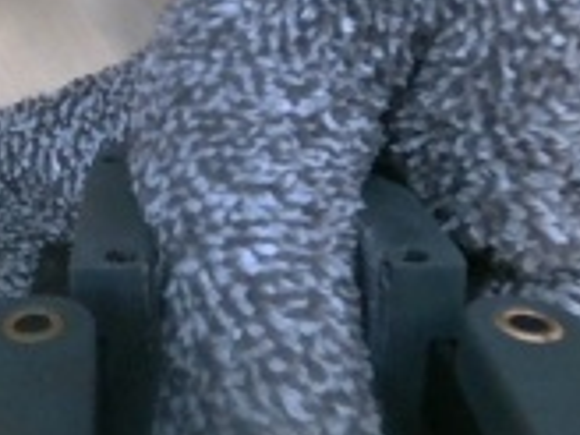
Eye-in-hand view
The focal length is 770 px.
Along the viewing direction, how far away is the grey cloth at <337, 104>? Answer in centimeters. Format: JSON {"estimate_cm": 6.8}
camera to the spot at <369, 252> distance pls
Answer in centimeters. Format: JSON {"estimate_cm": 6.8}
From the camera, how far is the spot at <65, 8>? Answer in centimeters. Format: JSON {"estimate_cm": 13.5}
